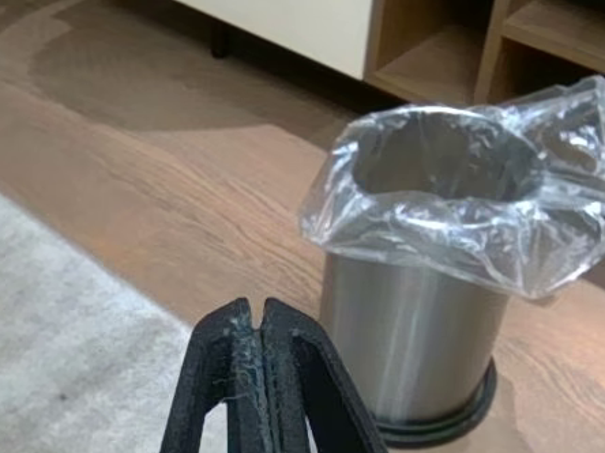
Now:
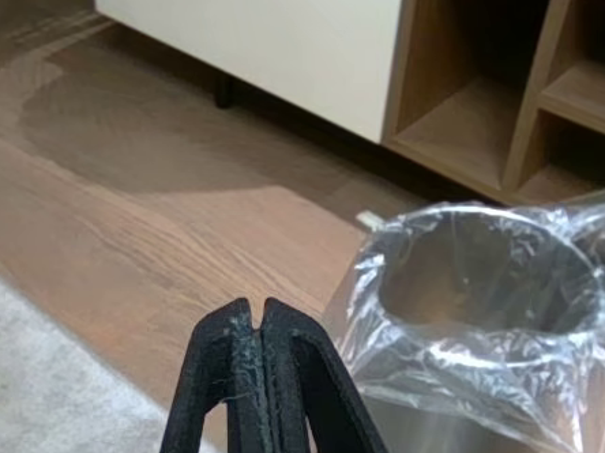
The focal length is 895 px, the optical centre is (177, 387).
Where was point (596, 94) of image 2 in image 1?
[552, 23]
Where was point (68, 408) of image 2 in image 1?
[79, 310]
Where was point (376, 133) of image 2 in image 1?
[359, 70]
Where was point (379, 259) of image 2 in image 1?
[353, 146]
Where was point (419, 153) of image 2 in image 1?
[397, 86]
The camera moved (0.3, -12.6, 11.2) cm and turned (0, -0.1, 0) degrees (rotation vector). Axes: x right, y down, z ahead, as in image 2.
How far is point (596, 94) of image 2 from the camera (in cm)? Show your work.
Same point in image 1: (552, 23)
Lens distortion: too large to triangulate
Depth by eye ≈ 98.0 cm
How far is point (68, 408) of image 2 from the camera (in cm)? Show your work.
Same point in image 1: (79, 310)
Lens distortion: small
With the camera's turn undone = (79, 310) rotated by (0, 0.1, 0) degrees = (81, 310)
Parallax in y = 310 - 408 = -98 px
Pixels from centre = 310 - 387 = -77 px
Depth = (focal length * move down - pixels from centre * move ahead) / parallax = (895 * (-12.6) - (-77) * 11.2) / (-98) = (-11277 - (-862.4)) / (-98) = -10414.6 / (-98) = 106.3 cm
